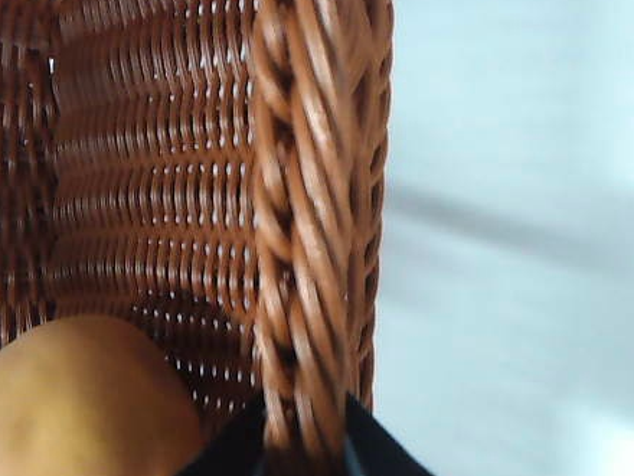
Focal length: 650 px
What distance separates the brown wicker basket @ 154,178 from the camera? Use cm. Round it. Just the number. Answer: 20
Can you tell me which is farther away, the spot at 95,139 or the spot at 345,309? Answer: spot at 95,139
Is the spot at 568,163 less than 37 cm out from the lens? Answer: yes
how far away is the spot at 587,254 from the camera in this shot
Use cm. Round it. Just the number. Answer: 22
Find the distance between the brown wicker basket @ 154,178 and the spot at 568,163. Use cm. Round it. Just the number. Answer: 14
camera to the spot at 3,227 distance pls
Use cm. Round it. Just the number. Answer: 22
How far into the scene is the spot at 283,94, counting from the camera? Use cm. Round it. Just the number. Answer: 10
